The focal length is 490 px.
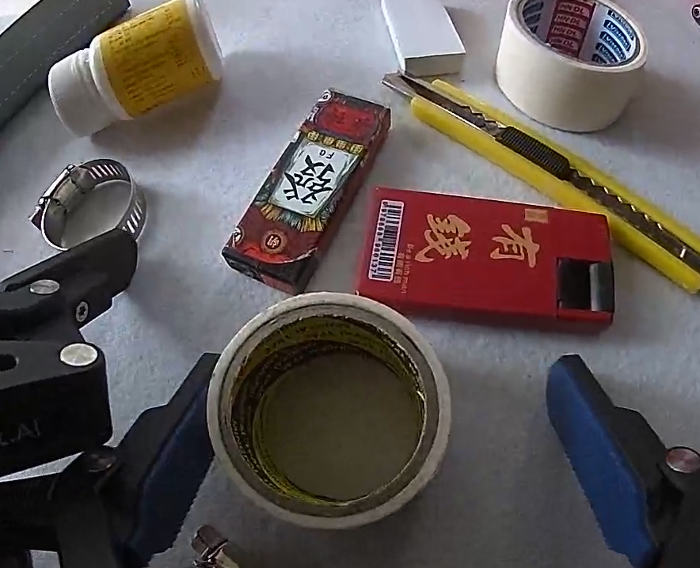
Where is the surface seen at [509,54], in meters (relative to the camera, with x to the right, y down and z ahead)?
(0.053, -0.077, 0.144)

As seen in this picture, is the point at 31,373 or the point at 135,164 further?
the point at 135,164

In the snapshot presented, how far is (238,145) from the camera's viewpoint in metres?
0.157

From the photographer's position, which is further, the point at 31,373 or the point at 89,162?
the point at 89,162

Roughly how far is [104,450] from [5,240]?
117 mm

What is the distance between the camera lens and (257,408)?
11.3 cm

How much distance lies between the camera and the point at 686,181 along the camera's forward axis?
0.140 m

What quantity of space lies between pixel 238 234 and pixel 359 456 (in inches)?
2.61

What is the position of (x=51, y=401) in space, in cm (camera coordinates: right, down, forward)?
(-5.1, 2.1, 7.1)

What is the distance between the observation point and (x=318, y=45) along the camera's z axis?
0.576 ft

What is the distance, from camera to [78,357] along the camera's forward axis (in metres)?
0.077

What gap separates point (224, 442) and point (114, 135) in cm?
13.1

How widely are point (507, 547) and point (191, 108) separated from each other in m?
0.173

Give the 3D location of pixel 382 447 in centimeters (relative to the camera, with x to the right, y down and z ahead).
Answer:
(0.7, 4.0, 11.5)

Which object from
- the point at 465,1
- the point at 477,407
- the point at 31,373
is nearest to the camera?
the point at 31,373

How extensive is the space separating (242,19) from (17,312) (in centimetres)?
16.0

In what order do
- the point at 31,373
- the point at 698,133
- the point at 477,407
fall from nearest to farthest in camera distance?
the point at 31,373
the point at 477,407
the point at 698,133

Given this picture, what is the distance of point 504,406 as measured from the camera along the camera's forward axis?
0.117 metres

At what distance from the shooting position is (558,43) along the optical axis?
6.52 inches

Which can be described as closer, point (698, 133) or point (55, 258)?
point (55, 258)

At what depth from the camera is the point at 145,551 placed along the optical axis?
2.59 inches

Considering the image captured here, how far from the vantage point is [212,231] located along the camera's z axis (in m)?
0.144

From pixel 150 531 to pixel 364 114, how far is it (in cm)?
12.6
